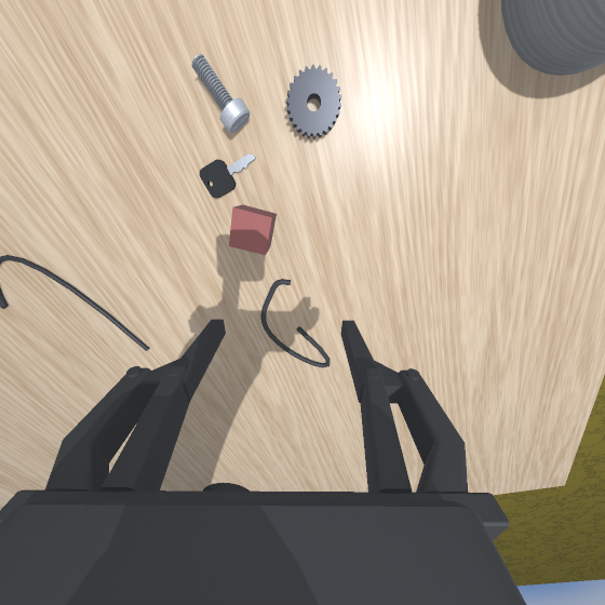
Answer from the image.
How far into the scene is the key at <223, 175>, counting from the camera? ~17.0 cm.
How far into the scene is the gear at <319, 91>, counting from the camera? ~14.2 cm.
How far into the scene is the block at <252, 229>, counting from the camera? ~16.4 cm.
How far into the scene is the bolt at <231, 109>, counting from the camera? ~14.0 cm.
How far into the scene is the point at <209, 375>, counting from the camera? ~26.8 cm.
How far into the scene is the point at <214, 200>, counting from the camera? ~18.1 cm.
